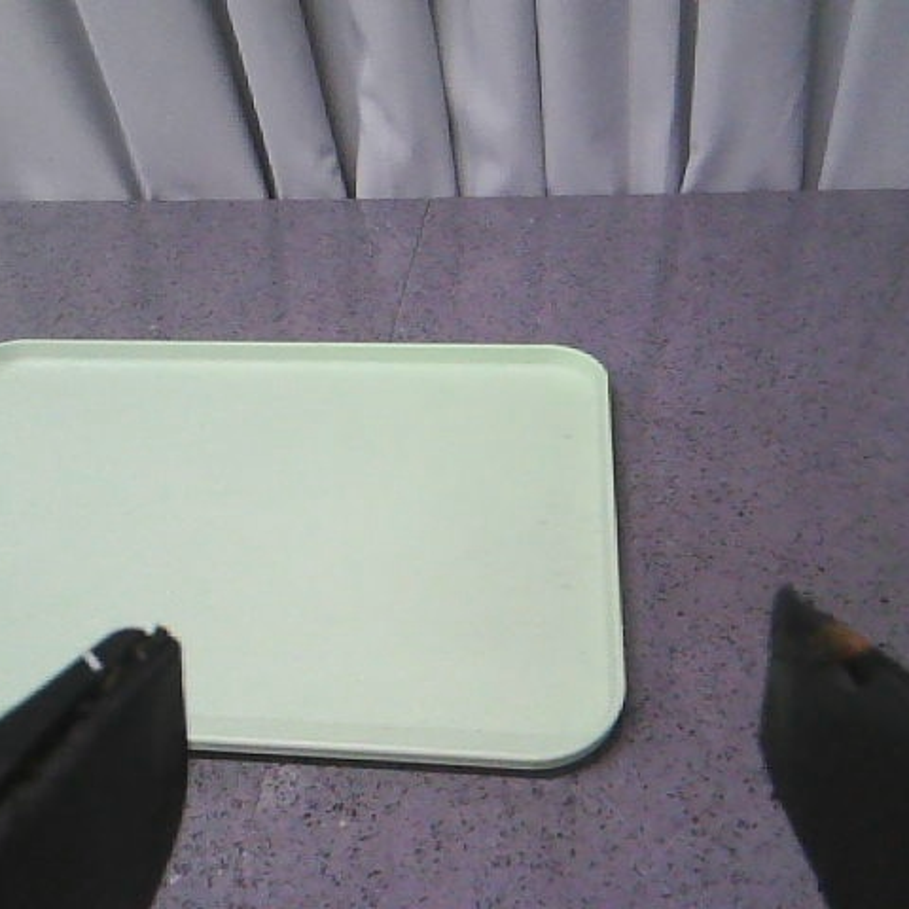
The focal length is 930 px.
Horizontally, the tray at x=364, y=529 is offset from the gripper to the left.
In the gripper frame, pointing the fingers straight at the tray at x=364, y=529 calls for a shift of 44 mm left and 121 mm down.
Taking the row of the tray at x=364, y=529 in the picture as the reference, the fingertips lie below it.
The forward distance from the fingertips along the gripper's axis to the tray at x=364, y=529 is 287 mm.
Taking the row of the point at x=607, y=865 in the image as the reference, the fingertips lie above it.
